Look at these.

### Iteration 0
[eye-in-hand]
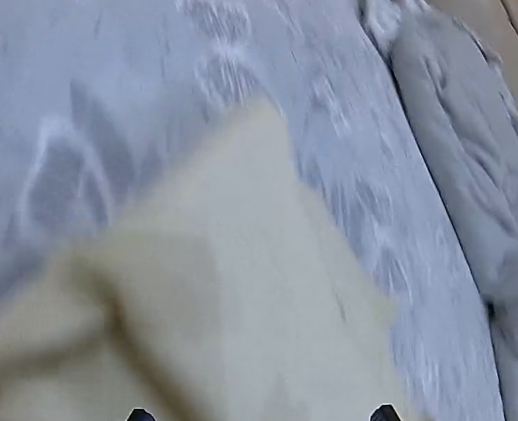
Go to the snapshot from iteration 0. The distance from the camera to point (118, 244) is 0.162 m.

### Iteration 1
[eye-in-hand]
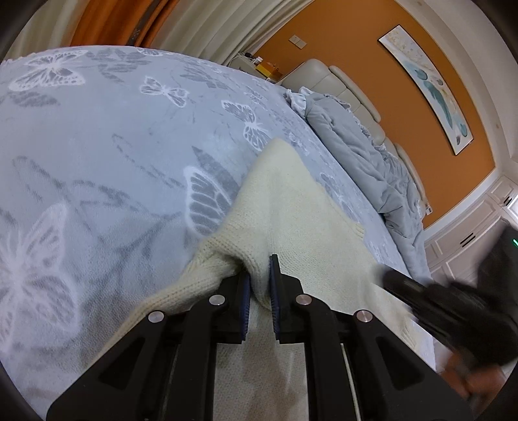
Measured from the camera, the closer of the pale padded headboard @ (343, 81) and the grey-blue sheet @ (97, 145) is the grey-blue sheet.
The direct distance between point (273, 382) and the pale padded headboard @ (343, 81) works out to 1.821 m.
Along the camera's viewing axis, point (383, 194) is 0.846 m out.
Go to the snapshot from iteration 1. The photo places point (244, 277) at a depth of 0.091 m.
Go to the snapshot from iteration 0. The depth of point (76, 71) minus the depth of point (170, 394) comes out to 0.032 m.
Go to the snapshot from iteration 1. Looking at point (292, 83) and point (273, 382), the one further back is point (292, 83).
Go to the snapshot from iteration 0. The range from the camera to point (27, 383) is 0.124 m.
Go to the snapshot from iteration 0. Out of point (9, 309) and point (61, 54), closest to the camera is point (9, 309).
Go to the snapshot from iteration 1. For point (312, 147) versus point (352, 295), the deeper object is point (312, 147).
